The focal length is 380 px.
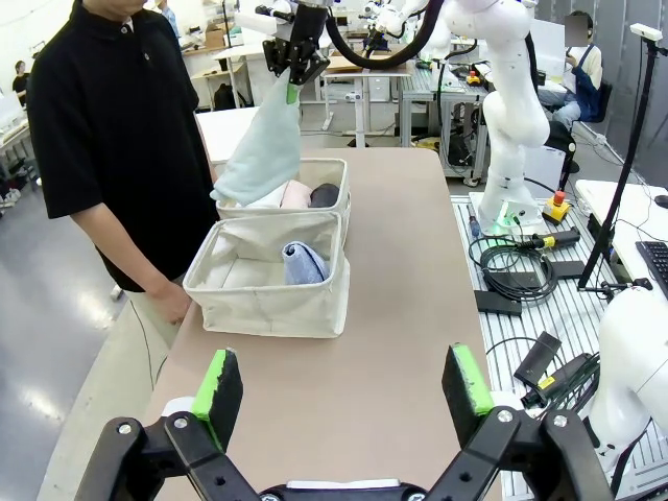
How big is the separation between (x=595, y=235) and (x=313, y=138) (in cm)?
302.5

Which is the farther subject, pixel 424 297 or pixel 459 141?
pixel 459 141

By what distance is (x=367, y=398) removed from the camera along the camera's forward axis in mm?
589

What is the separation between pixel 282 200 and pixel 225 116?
3.494 ft

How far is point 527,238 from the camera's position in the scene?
1.05 meters

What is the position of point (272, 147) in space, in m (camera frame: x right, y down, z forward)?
(-0.101, -0.180, 0.614)

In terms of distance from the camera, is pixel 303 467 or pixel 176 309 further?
pixel 176 309

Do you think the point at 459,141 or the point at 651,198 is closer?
the point at 651,198

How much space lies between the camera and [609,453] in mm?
420

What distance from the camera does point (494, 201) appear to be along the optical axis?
1.08 m

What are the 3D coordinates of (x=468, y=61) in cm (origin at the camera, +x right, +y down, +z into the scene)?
(104.0, -149.0, 251.9)

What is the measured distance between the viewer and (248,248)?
0.83 meters

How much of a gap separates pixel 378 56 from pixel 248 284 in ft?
5.92

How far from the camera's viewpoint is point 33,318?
1.96 meters

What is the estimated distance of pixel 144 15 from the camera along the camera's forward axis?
0.62 m

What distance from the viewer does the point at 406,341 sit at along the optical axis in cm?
66.7

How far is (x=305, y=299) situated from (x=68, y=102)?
1.821 feet

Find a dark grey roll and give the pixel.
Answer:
(325,195)
